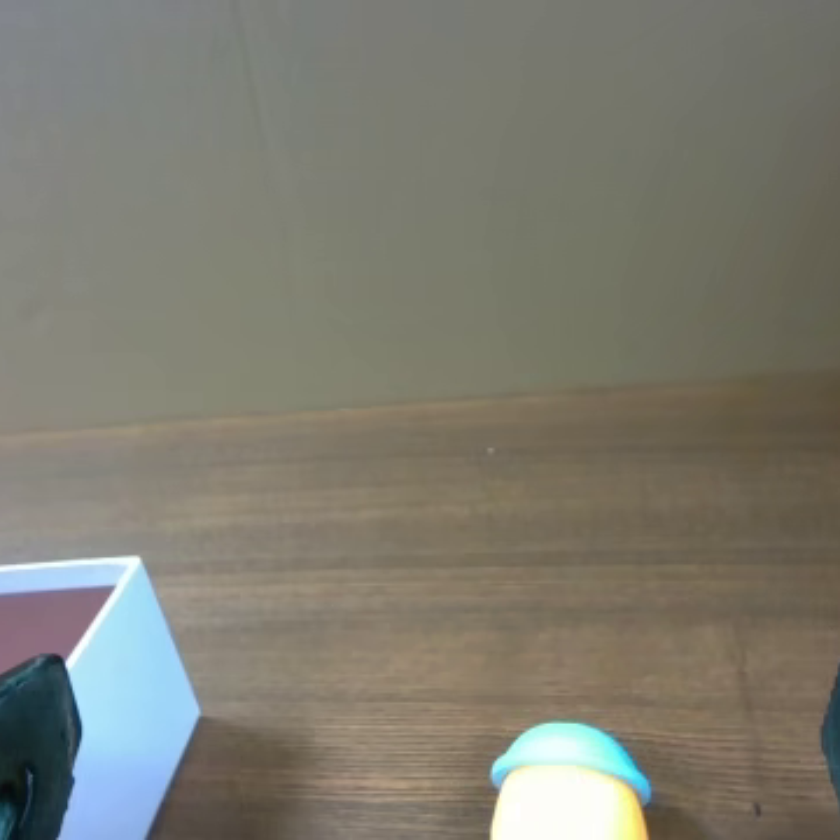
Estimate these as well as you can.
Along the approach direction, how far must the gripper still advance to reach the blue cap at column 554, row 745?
117 mm
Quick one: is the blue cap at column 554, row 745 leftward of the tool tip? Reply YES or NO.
NO
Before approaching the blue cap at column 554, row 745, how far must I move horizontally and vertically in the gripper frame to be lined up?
right 32 mm; down 138 mm
